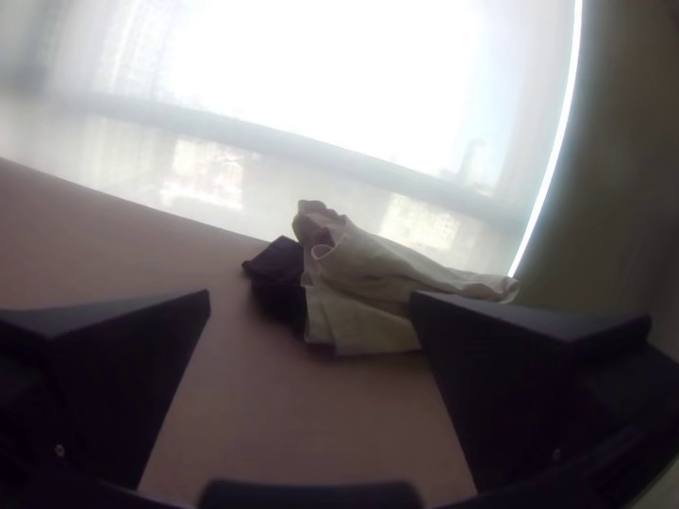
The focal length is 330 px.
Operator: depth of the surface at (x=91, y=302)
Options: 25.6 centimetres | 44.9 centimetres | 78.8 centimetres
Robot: 25.6 centimetres
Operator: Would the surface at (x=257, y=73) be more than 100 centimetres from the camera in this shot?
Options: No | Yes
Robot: No
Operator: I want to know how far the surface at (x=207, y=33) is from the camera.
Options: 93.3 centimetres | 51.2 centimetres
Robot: 51.2 centimetres
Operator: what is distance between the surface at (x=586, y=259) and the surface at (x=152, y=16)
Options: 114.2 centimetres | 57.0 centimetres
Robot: 114.2 centimetres
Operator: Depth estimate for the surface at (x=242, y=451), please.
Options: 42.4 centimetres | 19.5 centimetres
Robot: 19.5 centimetres
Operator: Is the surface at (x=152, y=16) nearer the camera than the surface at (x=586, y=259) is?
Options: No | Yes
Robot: Yes
